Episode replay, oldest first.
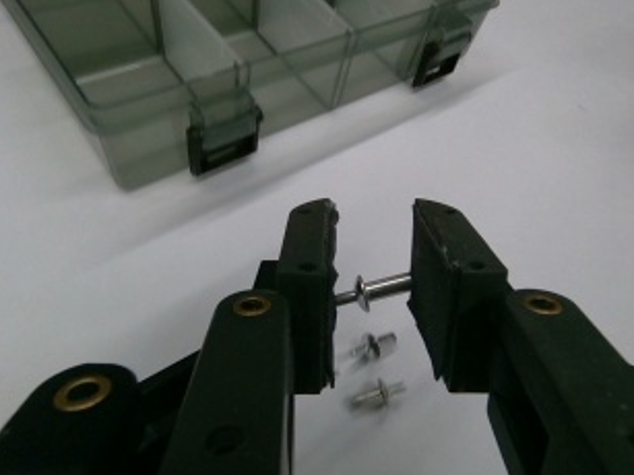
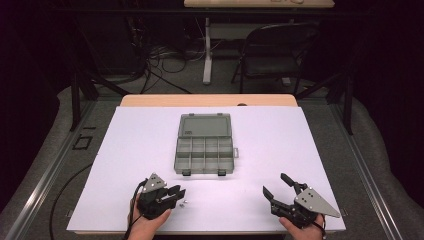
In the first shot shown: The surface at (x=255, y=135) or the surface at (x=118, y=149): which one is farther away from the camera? surface at (x=255, y=135)
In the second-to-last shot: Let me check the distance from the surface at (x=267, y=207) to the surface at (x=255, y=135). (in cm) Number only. 2.8
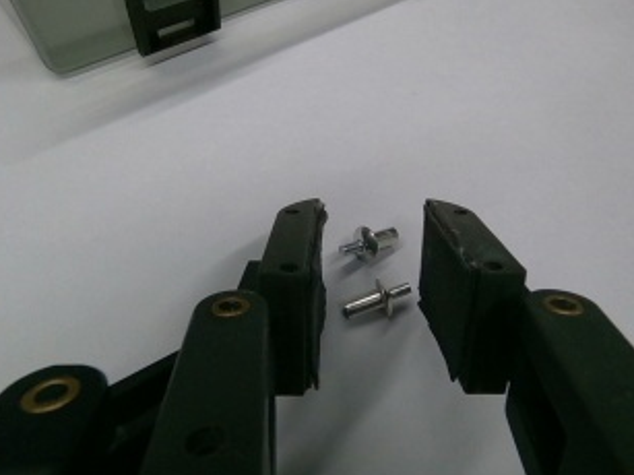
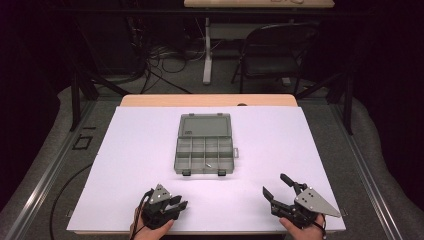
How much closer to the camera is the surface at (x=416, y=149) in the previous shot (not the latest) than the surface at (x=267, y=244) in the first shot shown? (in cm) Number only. 2.5
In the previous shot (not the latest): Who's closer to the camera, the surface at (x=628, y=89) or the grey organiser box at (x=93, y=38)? grey organiser box at (x=93, y=38)
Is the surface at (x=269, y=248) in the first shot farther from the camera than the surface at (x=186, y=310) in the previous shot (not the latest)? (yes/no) Yes.
